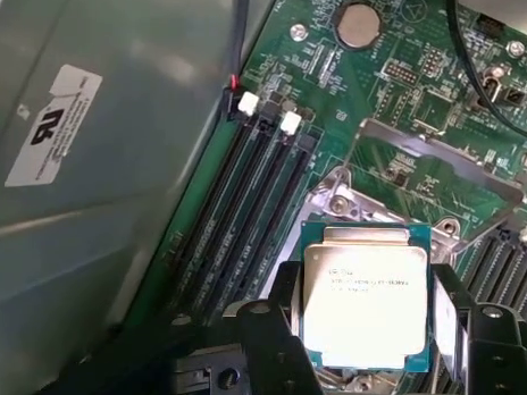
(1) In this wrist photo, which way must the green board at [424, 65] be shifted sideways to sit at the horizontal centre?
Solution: left
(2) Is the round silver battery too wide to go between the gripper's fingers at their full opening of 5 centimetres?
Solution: no
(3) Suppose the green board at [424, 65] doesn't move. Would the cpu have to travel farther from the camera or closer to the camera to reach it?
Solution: farther
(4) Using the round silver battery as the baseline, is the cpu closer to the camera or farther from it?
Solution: closer
